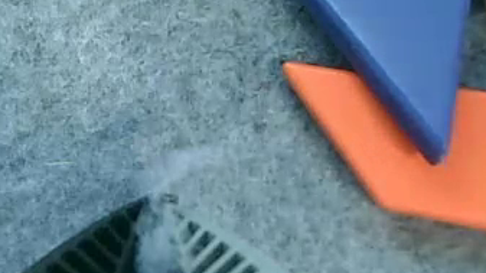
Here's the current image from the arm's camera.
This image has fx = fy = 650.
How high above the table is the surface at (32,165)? Its height is 0.00 m.
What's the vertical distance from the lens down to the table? The camera is at 0.14 m.
